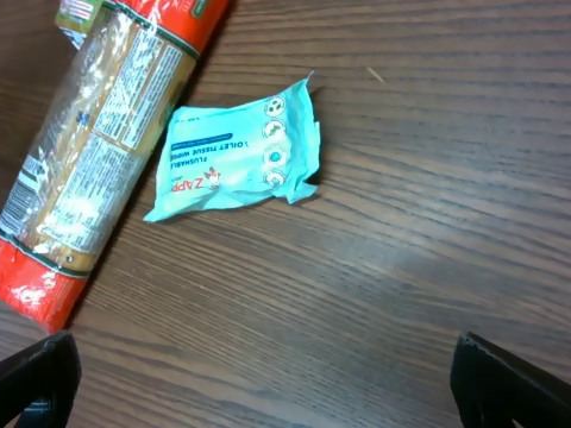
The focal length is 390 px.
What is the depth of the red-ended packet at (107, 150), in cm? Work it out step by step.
Actual span ≈ 7.6 cm
Endpoints: (45, 119), (142, 168)
Span in the image = sqrt((142 - 45)^2 + (168 - 119)^2) = 109 px
Depth = focal length * actual span / span in the image = 390 * 7.6 / 109 = 27.2 cm
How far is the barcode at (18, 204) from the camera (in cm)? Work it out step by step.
Actual span ≈ 3.7 cm
Endpoints: (6, 231), (28, 186)
Span in the image = sqrt((28 - 6)^2 + (231 - 186)^2) = 50 px
Depth = focal length * actual span / span in the image = 390 * 3.7 / 50 = 28.9 cm
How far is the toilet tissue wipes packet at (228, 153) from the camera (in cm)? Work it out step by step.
Actual span ≈ 6.3 cm
Endpoints: (222, 108), (236, 207)
Span in the image = sqrt((236 - 222)^2 + (207 - 108)^2) = 100 px
Depth = focal length * actual span / span in the image = 390 * 6.3 / 100 = 24.6 cm
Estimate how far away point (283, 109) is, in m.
0.223
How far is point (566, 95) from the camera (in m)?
0.203
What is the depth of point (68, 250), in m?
0.275
